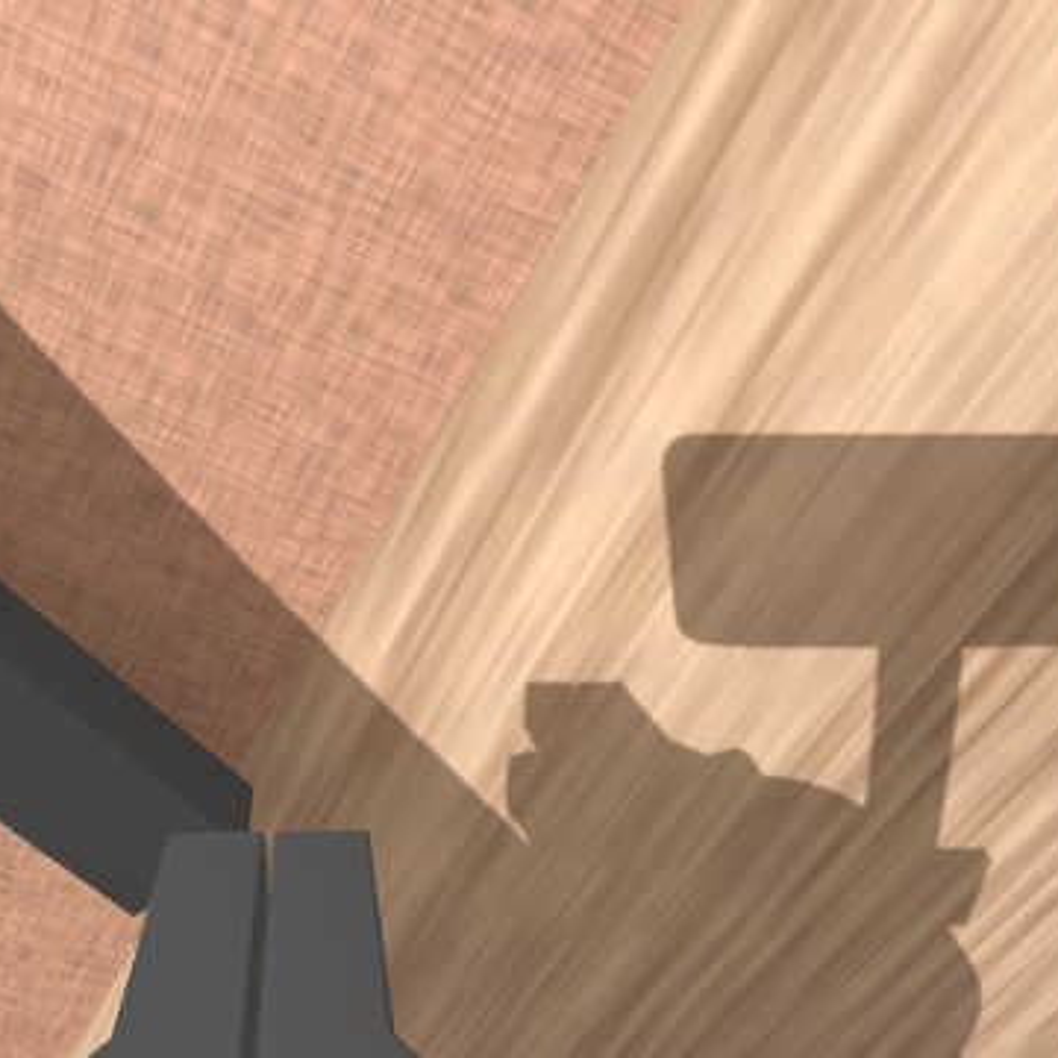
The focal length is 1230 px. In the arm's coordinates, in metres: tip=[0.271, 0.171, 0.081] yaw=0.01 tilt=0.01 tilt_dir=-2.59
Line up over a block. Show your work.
Block: pixel (30, 727)
Spot straight below the gripper: (318, 336)
Gap right in the picture: about -0.060 m
Gap up in the picture: about -0.076 m
Picture right, in the arm's axes = (cos(yaw), sin(yaw)) = (cos(0.01), sin(0.01)) = (1.000, 0.010)
Picture up, in the arm's axes = (-sin(yaw), cos(yaw)) = (-0.010, 1.000)
Move = gap right * picture right + gap up * picture up = -0.060 * (1.000, 0.010) + (-0.076) * (-0.010, 1.000) = (-0.059, -0.077) m
New position = tip + move = (0.271, 0.171) + (-0.059, -0.077) = (0.212, 0.094) m
Length of the move = sqrt((-0.059)^2 + (-0.077)^2) = 0.097 m
Already lined up (within 0.02 m)? 0.097 >= 0.02, so no
